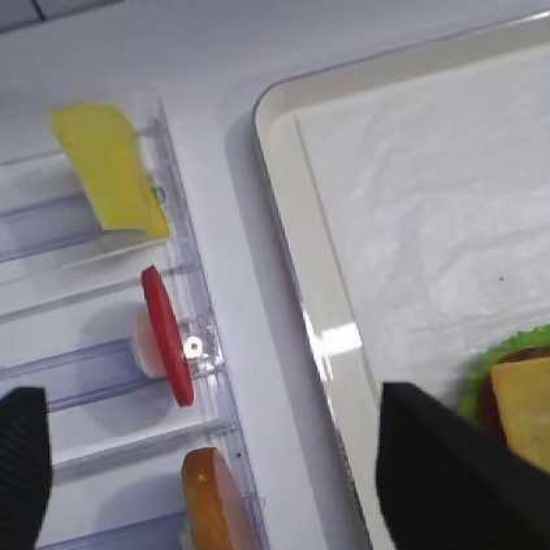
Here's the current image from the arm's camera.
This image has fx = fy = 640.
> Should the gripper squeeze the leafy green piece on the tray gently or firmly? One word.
Gently
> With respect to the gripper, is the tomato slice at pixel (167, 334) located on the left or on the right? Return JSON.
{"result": "left"}
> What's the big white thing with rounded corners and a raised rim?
It's a tray.
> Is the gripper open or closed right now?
The gripper is open.
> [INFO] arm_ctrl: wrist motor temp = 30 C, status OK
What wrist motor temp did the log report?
The log reported a wrist motor temp of 30 C.
